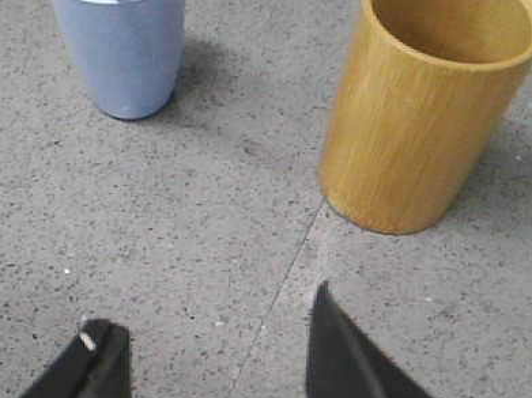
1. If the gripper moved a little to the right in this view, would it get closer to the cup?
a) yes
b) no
b)
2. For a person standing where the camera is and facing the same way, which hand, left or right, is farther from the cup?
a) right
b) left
a)
